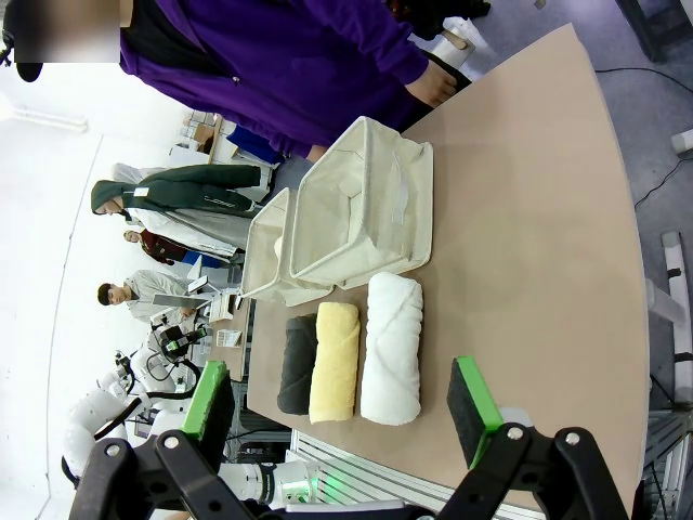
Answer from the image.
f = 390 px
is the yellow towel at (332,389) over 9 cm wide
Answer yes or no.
No.
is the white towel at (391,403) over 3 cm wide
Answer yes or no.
Yes.
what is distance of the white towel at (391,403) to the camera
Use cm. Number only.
50.3
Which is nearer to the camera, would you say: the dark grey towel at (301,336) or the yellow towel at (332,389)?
yellow towel
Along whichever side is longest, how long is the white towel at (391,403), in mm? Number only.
209
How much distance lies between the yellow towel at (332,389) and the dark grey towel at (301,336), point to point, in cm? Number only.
18.1
